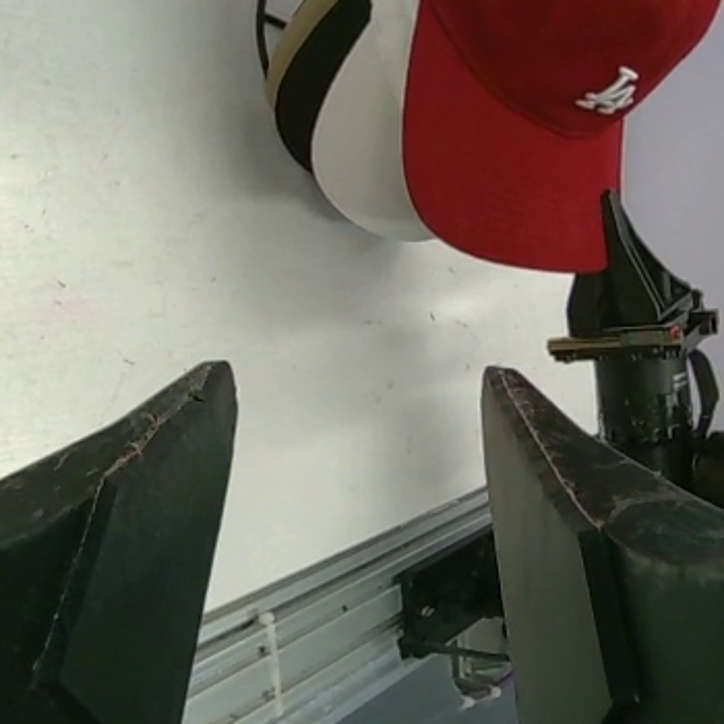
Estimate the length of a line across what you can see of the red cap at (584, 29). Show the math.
Physical size ≈ 14.8 cm
Opposite edges: (414, 29), (706, 29)
Size in the image = 706 - 414 = 292 px
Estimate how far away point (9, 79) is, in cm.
39.8
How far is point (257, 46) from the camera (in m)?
0.520
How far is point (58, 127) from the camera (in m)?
0.418
